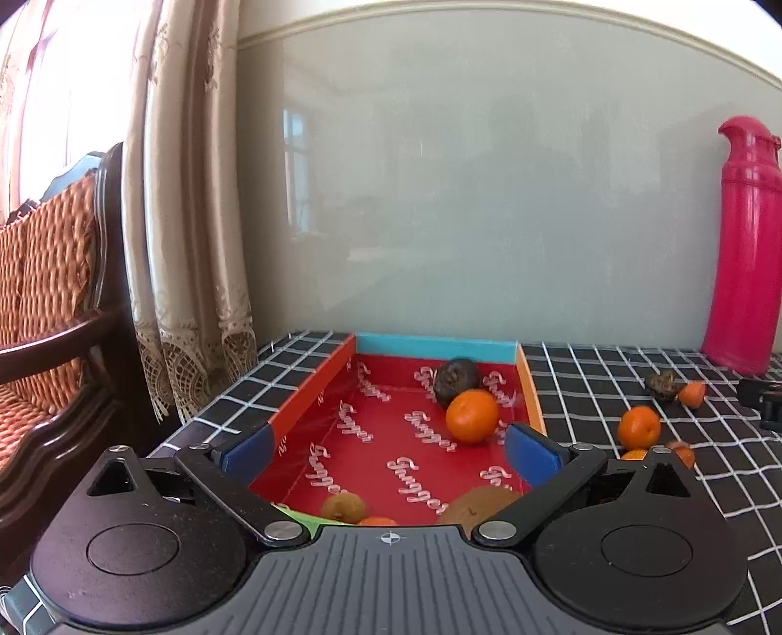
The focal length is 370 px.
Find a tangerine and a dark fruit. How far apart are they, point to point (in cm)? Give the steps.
Tangerine: pixel (473, 413), depth ≈ 27.7 cm
Dark fruit: pixel (457, 375), depth ≈ 34.0 cm
Gap in the image plane ≈ 2.3 cm
Depth gap = 34.0 - 27.7 = 6.3 cm
Total distance = sqrt(gap in the image plane^2 + depth gap^2) = sqrt(2.3^2 + 6.3^2) = 6.7 cm
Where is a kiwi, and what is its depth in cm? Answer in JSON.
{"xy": [346, 508], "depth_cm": 19.3}
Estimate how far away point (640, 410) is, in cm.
25.5
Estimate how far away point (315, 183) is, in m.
0.544
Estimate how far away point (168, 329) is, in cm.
48.7
